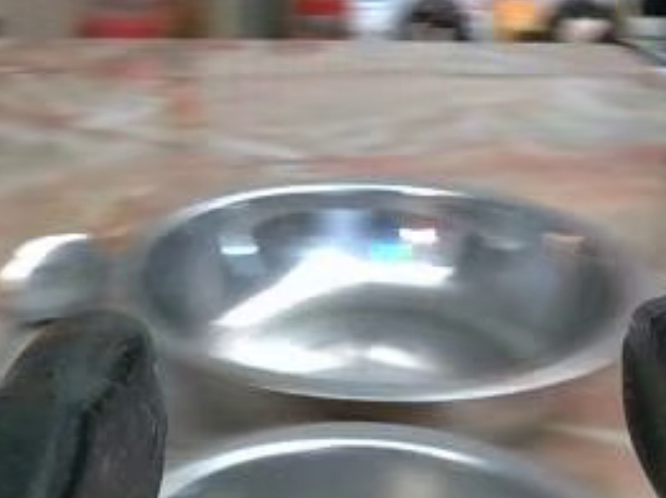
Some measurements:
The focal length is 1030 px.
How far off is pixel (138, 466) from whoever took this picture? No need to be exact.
Approximately 9 centimetres
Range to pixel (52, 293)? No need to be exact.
Approximately 39 centimetres
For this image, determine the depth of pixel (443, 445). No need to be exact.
Approximately 24 centimetres
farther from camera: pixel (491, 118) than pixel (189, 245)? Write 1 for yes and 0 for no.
1
